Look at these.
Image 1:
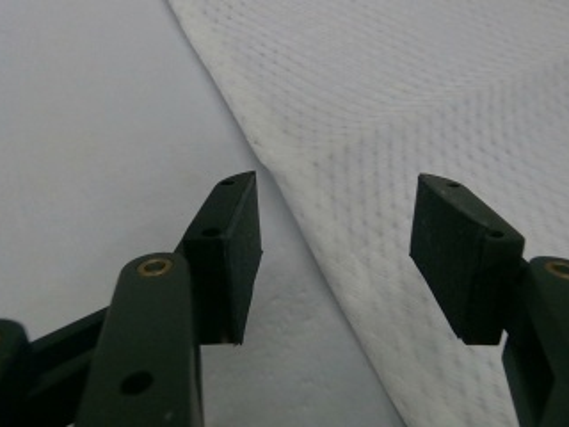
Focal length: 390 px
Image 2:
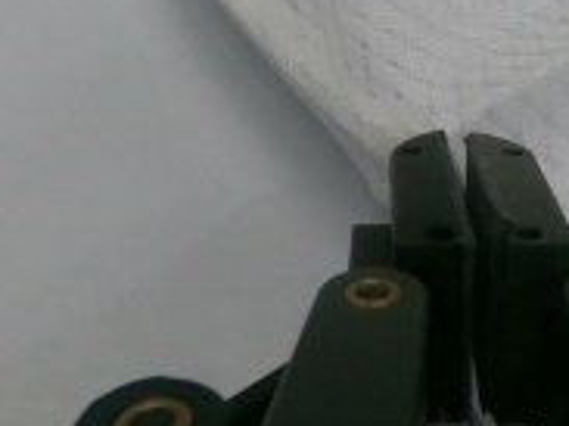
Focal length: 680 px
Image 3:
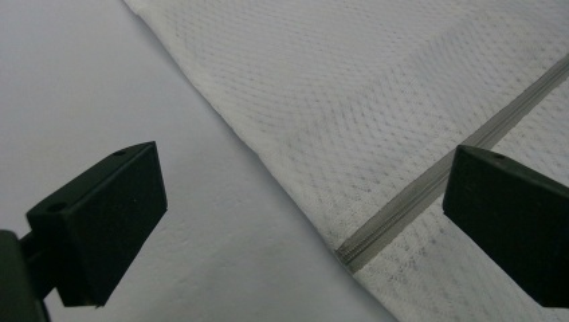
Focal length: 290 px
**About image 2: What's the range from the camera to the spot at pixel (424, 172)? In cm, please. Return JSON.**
{"estimate_cm": 9.3}

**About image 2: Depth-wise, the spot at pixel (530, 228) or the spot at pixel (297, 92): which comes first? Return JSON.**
{"estimate": "spot at pixel (530, 228)"}

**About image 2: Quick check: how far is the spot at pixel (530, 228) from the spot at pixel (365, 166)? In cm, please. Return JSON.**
{"estimate_cm": 3.7}

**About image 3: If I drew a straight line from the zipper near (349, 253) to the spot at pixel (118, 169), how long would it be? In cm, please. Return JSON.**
{"estimate_cm": 10.0}

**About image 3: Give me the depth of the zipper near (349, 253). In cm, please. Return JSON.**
{"estimate_cm": 13.1}

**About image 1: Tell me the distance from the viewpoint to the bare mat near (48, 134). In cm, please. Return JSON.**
{"estimate_cm": 15.9}

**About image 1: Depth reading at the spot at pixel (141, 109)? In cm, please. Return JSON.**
{"estimate_cm": 16.5}

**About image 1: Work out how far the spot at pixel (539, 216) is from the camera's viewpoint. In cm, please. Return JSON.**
{"estimate_cm": 13.8}

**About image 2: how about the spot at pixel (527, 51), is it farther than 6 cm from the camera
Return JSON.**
{"estimate": true}

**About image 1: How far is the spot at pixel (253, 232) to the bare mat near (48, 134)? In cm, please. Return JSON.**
{"estimate_cm": 10.8}

